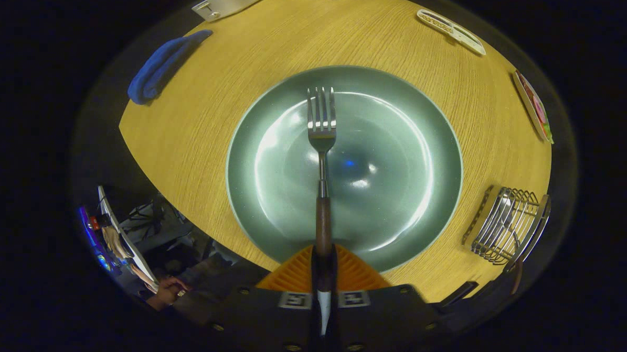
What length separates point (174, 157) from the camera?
18.8cm

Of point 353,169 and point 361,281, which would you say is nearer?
point 361,281

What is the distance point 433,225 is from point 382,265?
0.066 m

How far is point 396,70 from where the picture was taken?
0.144 metres

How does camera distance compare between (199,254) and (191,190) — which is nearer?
(191,190)

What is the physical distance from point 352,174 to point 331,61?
0.149m

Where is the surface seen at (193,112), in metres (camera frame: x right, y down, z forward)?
(-0.167, -0.101, 0.179)

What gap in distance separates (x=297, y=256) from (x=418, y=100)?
184 millimetres

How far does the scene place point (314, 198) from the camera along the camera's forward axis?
15.9 cm

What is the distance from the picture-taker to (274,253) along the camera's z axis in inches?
5.57

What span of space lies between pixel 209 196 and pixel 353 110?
0.195 m

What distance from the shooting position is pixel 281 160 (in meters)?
0.159

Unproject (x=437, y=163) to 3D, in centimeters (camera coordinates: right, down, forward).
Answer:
(11.8, -1.5, 13.3)

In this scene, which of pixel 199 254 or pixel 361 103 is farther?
pixel 199 254

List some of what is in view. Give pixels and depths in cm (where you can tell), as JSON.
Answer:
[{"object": "fork", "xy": [321, 142], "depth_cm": 14.9}, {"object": "wire cutlery holder", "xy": [508, 226]}, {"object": "green plate", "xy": [400, 142], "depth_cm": 14.5}, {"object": "counter", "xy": [201, 116], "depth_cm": 17.7}, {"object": "blue cloth", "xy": [161, 66]}]

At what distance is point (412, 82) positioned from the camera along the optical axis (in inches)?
5.61

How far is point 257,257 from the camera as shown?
17.8 centimetres

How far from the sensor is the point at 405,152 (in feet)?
0.477
